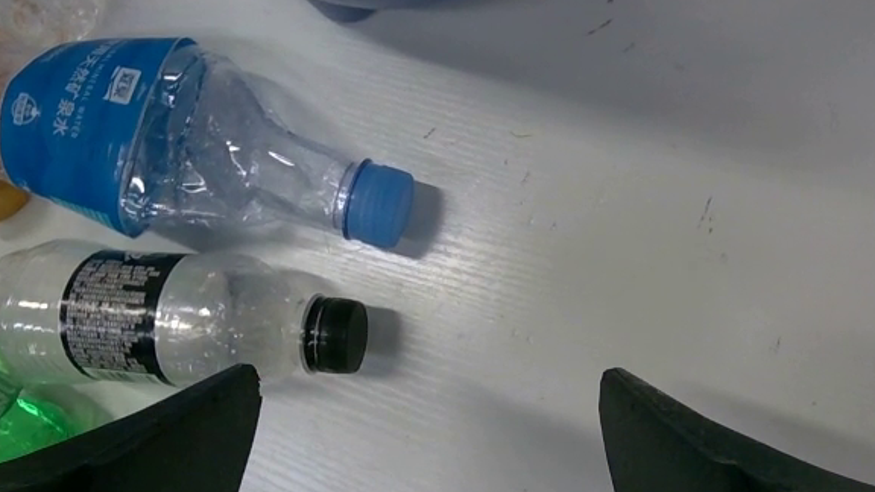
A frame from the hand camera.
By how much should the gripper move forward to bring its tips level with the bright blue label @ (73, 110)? About 0.132 metres
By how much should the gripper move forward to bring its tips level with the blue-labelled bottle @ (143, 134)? About 0.120 metres
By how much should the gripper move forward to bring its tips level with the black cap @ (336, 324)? About 0.059 metres
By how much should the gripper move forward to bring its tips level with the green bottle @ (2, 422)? About 0.043 metres
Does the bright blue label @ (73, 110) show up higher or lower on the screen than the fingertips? Higher
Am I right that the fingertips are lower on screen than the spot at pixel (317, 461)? No
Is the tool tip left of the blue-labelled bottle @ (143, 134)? No
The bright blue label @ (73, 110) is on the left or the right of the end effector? Left
